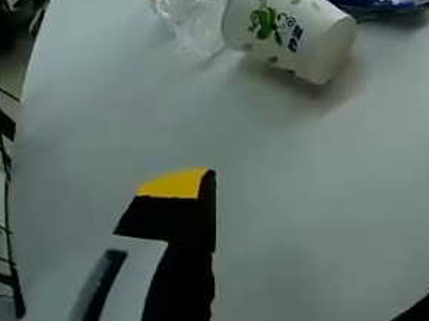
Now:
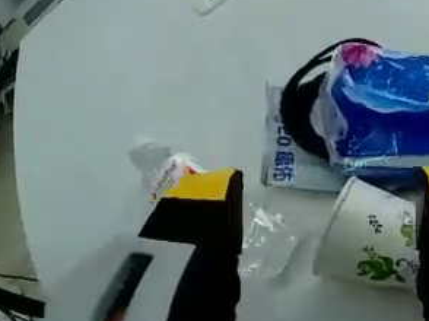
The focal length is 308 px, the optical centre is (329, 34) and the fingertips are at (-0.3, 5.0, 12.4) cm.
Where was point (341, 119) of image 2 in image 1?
out of view
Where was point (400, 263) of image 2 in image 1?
[280, 17]
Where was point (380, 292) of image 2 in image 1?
[282, 78]
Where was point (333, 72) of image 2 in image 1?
out of view
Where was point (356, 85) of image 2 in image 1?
out of view
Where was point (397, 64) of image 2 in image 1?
out of view
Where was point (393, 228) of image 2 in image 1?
out of view
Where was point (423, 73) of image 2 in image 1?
out of view
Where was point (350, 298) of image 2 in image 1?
[257, 81]
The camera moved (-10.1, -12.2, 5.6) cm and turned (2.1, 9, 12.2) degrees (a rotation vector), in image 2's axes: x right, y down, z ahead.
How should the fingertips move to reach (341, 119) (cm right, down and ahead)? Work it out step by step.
Match in image 1: out of view, so can't triangulate
Estimated depth ≈ 20.7 cm
Right of the camera ≈ 0.9 cm
Down from the camera ≈ 5.9 cm
Offset = (right, down, depth) - fingertips = (0.9, 5.9, 20.7) - (-0.3, 5.0, 12.4) = (1.2, 0.9, 8.3) cm
Would closing now pinch that exact spot? no
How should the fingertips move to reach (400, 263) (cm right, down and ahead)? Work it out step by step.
Match in image 1: (280, 17)
Lens distortion: too large to triangulate
Estimated depth ≈ 13.5 cm
Right of the camera ≈ 4.0 cm
Down from the camera ≈ 13.0 cm
Offset = (right, down, depth) - fingertips = (4.0, 13.0, 13.5) - (-0.3, 5.0, 12.4) = (4.3, 8.0, 1.1) cm
Would closing now pinch that exact spot? no
